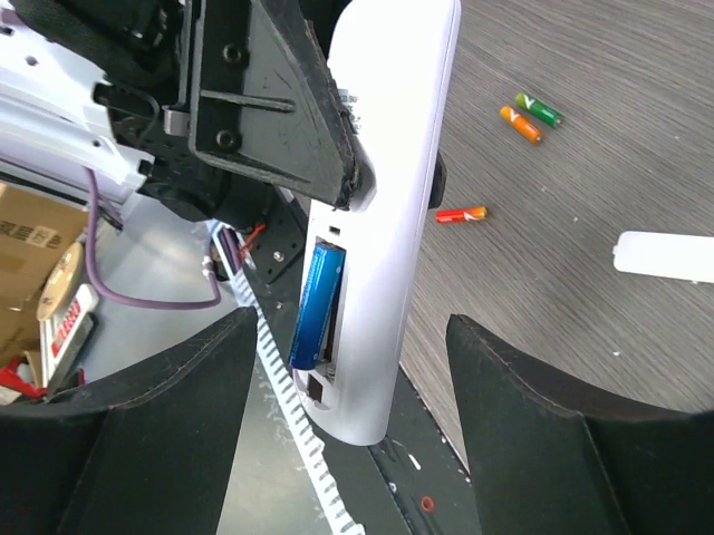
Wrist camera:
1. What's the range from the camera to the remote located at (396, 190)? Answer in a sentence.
From the viewpoint of this photo, the remote located at (396, 190) is 12.0 centimeters away.
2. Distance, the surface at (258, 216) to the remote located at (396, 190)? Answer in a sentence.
The actual distance between the surface at (258, 216) and the remote located at (396, 190) is close to 38.5 centimeters.
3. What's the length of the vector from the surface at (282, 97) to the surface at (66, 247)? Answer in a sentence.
In the real scene, the surface at (282, 97) and the surface at (66, 247) are separated by 83.4 centimeters, point to point.
